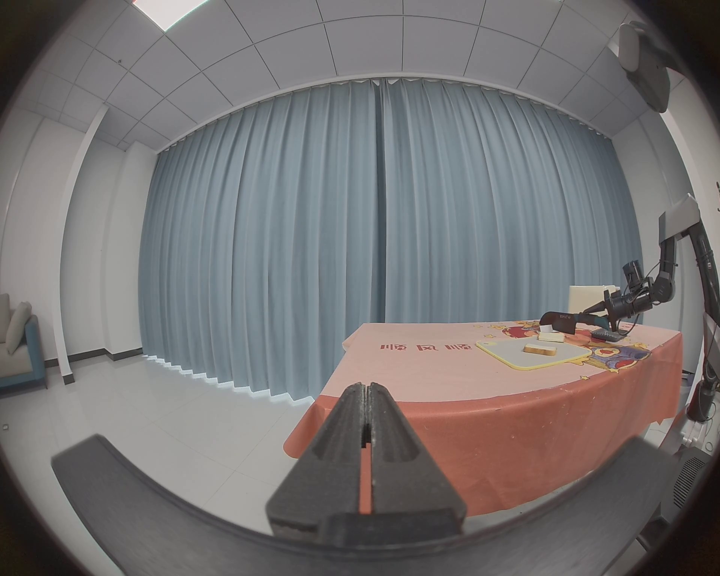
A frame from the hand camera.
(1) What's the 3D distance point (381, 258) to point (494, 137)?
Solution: 143.8 cm
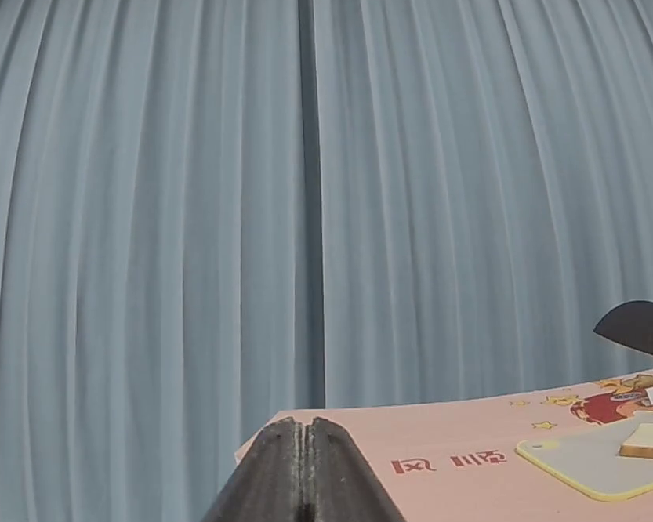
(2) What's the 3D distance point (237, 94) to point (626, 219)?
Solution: 151.5 cm
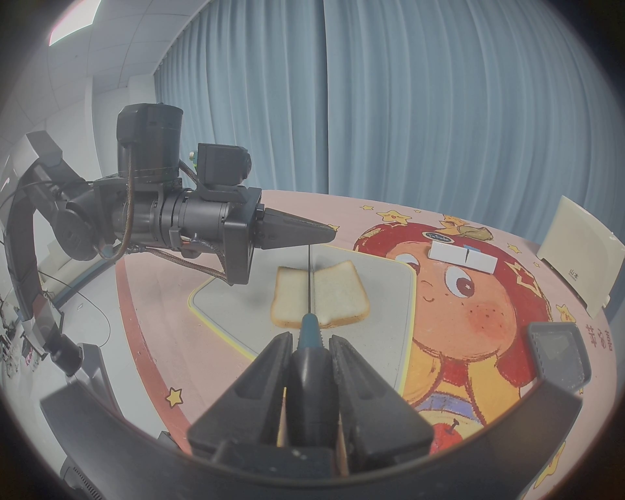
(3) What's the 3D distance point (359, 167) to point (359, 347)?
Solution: 94.7 cm
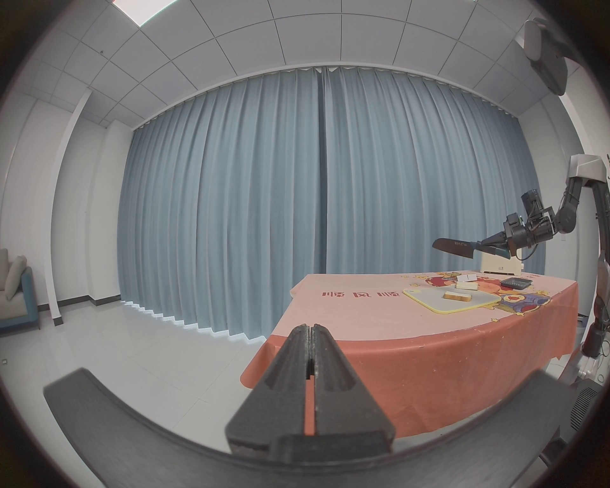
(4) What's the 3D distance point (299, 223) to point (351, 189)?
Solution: 49.0 cm
